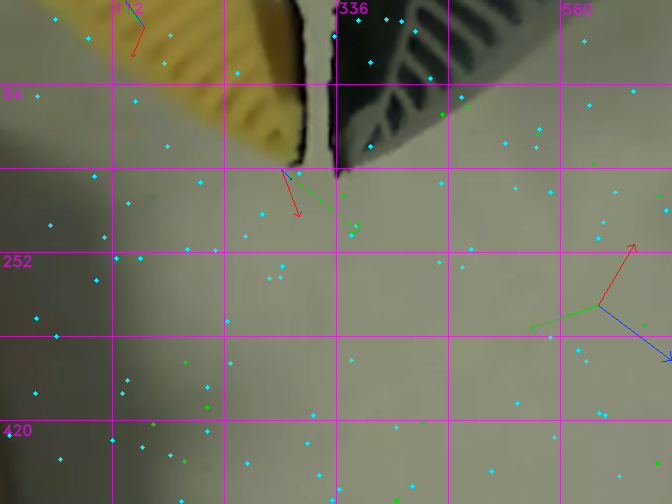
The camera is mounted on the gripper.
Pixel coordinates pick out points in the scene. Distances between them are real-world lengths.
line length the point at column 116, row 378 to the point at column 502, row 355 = 4 inches.
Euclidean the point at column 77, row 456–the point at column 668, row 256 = 6 inches.
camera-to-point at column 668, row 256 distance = 11 inches.
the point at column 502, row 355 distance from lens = 11 inches.
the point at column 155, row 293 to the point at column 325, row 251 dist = 2 inches.
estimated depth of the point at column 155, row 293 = 10 inches.
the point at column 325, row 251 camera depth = 10 inches.
